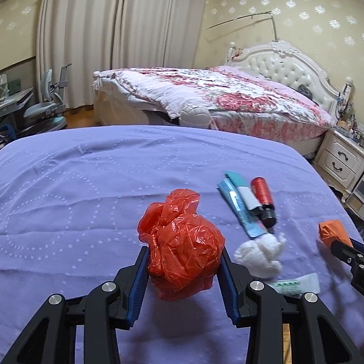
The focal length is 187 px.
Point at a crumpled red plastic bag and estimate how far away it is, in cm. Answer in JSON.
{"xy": [182, 240], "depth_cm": 10.3}
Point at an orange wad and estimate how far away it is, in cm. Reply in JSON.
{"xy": [331, 230], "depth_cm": 16.8}
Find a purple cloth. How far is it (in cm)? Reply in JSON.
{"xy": [58, 198], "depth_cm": 19.9}
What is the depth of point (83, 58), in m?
1.653
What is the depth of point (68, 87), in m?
1.843
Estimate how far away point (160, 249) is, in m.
0.104
